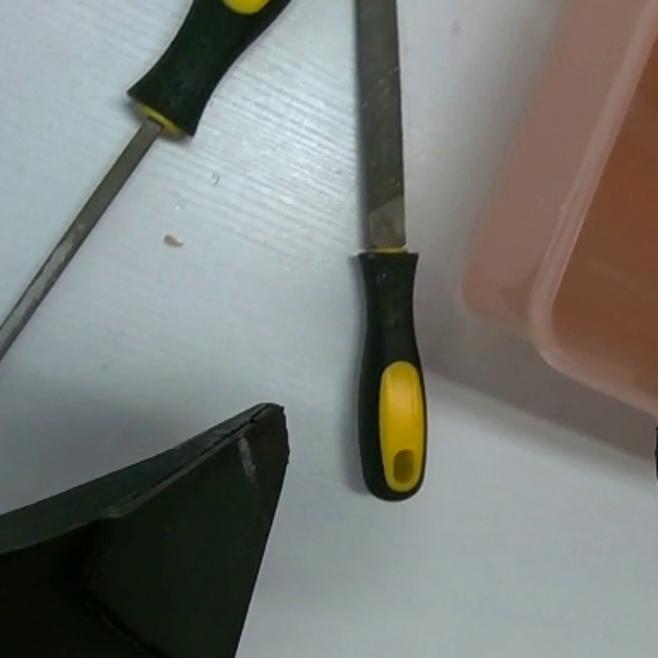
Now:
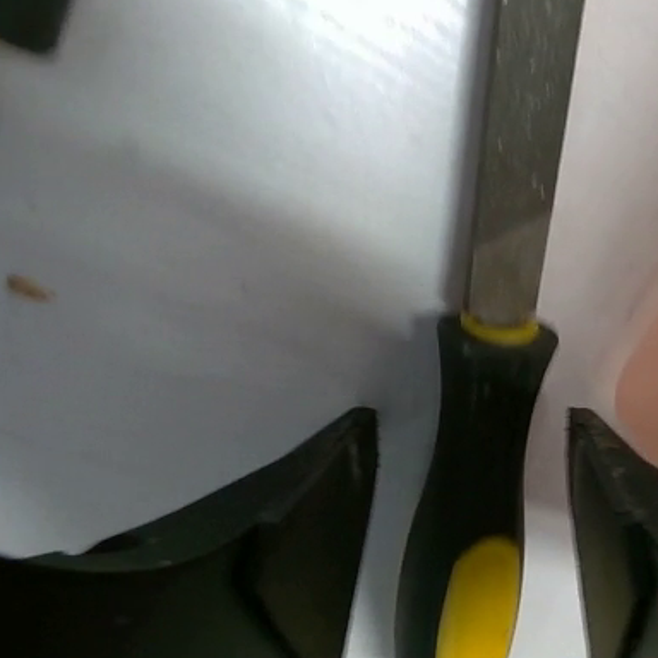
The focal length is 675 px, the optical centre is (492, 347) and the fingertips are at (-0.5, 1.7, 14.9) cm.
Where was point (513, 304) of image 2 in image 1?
[392, 237]
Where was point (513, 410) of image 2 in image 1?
[400, 278]
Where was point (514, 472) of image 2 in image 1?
[409, 319]
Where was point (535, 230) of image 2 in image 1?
[397, 202]
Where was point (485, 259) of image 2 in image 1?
[375, 218]
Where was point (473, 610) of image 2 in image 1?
[394, 402]
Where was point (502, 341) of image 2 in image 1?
[389, 252]
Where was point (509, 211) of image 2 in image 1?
[383, 194]
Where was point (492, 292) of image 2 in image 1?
[381, 233]
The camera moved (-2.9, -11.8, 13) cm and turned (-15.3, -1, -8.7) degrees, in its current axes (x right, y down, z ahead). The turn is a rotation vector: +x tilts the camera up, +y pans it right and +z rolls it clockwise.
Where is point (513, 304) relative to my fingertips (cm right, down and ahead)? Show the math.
Match in image 1: (392, 237)
Lens distortion: small
With the camera's turn undone = (392, 237) rotated by (15.3, 1, 8.7) degrees = (430, 25)
Parallax in y = 25 - 304 = -279 px
Pixels from centre = 25 - 347 = -322 px
Depth = (focal length × move down - pixels from centre × move ahead) / parallax = (675 × (-11.8) - (-322) × 13) / (-279) = (-7965 - (-4186)) / (-279) = -3779 / (-279) = 13.5 cm
Right of the camera = (x - centre x) × depth / focal length = (513 - 492) × 13.5 / 675 = 0.4 cm
Down from the camera = (y - centre y) × depth / focal length = (304 - 347) × 13.5 / 675 = -0.9 cm
From the fingertips = (right, down, depth) - fingertips = (0.4, -0.9, 13.5) - (-0.5, 1.7, 14.9) = (0.9, -2.6, -1.4) cm
Would the fingertips close on that exact spot? no
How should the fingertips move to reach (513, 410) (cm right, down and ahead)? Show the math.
Match in image 1: (400, 278)
Lens distortion: small
With the camera's turn undone = (400, 278) rotated by (15.3, 1, 8.7) degrees = (433, 74)
Parallax in y = 74 - 410 = -336 px
Pixels from centre = 74 - 347 = -273 px
Depth = (focal length × move down - pixels from centre × move ahead) / parallax = (675 × (-11.8) - (-273) × 13) / (-336) = (-7965 - (-3549)) / (-336) = -4416 / (-336) = 13.1 cm
Right of the camera = (x - centre x) × depth / focal length = (513 - 492) × 13.1 / 675 = 0.4 cm
Down from the camera = (y - centre y) × depth / focal length = (410 - 347) × 13.1 / 675 = 1.2 cm
From the fingertips = (right, down, depth) - fingertips = (0.4, 1.2, 13.1) - (-0.5, 1.7, 14.9) = (0.9, -0.5, -1.8) cm
Would the fingertips close on that exact spot? maybe
